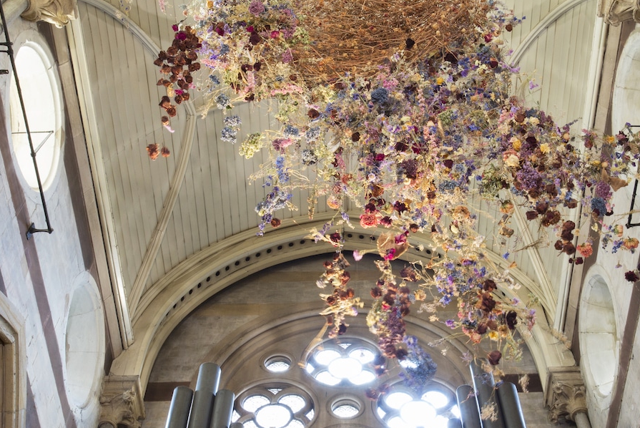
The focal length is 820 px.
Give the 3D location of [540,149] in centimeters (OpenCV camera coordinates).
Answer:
(156, -46, 572)

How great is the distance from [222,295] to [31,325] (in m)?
3.82

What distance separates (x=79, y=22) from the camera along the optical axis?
25.1 ft

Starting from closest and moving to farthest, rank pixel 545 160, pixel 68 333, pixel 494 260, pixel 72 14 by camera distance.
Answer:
pixel 545 160 → pixel 72 14 → pixel 68 333 → pixel 494 260

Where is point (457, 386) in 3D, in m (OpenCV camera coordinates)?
(1.52, 1.91, 9.02)

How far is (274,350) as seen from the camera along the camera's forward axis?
9523mm

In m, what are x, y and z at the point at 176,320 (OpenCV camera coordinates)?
(-1.68, 1.25, 9.70)

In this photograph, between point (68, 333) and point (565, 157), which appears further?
point (68, 333)

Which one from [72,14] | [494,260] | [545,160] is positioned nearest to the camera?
[545,160]

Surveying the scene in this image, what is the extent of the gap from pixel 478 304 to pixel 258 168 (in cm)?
534

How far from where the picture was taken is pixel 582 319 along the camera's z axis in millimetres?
8230

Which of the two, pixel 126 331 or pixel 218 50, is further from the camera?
pixel 126 331

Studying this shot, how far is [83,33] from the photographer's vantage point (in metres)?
8.18

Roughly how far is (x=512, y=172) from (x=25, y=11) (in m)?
4.05

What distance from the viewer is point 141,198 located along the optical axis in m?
9.40

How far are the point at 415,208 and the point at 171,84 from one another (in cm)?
216

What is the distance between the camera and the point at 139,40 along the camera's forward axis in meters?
8.97

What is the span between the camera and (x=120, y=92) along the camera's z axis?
8819mm

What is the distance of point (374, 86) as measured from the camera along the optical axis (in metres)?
6.35

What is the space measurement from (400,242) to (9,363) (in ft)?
9.97

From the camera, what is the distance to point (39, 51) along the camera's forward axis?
7.12 meters

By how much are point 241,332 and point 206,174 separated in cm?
202
